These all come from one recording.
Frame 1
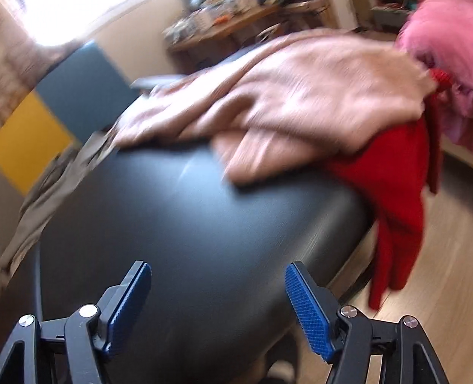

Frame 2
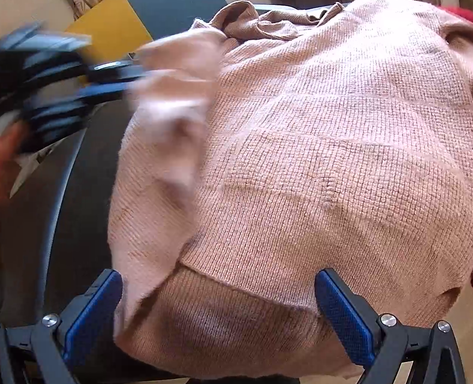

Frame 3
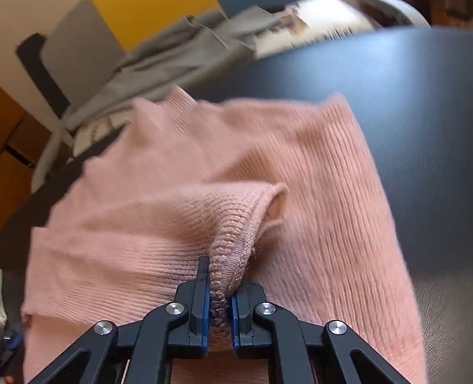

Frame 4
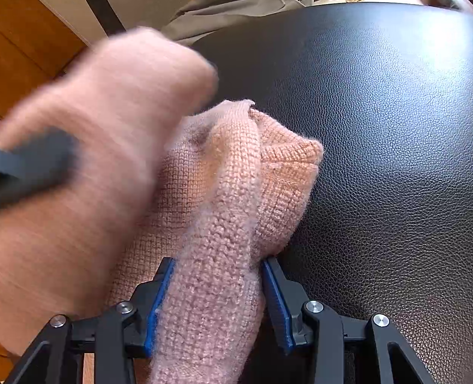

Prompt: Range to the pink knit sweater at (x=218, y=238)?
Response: Estimated at 0.087m.

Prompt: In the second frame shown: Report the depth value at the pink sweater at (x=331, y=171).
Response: Roughly 0.120m from the viewpoint.

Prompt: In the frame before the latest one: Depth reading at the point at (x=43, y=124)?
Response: Roughly 1.093m from the viewpoint.

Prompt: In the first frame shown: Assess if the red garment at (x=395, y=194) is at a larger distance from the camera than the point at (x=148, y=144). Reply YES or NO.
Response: NO.

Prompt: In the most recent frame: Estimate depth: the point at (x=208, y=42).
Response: Close to 0.348m.

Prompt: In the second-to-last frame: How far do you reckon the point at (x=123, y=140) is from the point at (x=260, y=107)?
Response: Somewhere around 0.193m.

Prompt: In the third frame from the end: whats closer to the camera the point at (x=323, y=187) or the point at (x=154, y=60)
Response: Closer: the point at (x=323, y=187)

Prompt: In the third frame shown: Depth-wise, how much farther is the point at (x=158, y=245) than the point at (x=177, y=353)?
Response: Close to 0.102m.

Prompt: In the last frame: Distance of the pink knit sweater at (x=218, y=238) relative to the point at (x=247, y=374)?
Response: Just about 0.087m.

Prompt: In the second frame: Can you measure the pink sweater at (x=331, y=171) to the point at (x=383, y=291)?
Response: That's roughly 0.071m.

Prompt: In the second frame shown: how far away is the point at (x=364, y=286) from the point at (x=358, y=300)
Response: Roughly 0.027m in a straight line.

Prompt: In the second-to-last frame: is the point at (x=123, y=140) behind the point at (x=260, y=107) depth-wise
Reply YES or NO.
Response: YES.

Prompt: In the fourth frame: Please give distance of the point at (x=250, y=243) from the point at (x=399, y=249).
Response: Roughly 0.084m.

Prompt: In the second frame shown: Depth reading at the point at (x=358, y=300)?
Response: 0.078m.

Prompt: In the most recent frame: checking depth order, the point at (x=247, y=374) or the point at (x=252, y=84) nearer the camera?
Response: The point at (x=247, y=374) is nearer the lens.

